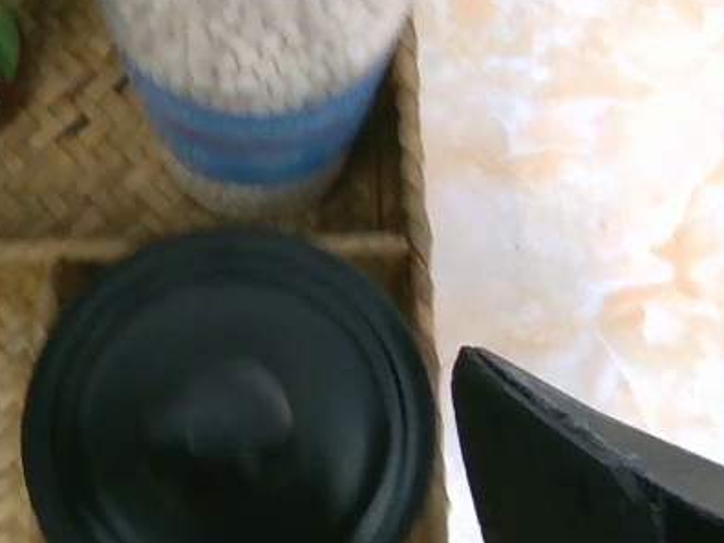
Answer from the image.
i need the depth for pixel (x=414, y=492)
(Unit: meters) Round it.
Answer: About 0.12 m from the camera.
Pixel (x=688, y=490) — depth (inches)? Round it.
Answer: It's roughly 4 in from the lens.
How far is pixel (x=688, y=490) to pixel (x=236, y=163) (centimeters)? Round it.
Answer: Looks like 11 cm.
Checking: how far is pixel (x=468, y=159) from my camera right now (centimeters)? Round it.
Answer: Its depth is about 25 cm.
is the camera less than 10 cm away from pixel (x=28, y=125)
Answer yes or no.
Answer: No.
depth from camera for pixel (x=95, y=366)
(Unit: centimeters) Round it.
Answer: The depth is 11 cm.
